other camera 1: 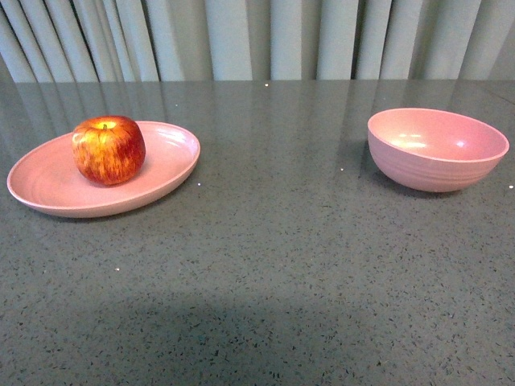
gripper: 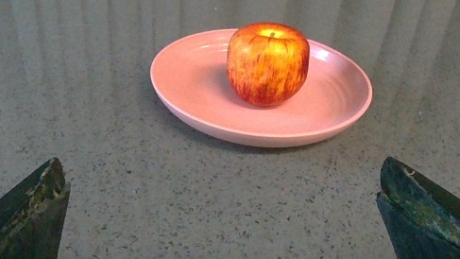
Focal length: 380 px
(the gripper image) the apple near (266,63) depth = 29.2 centimeters
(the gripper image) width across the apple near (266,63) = 6.6 centimeters
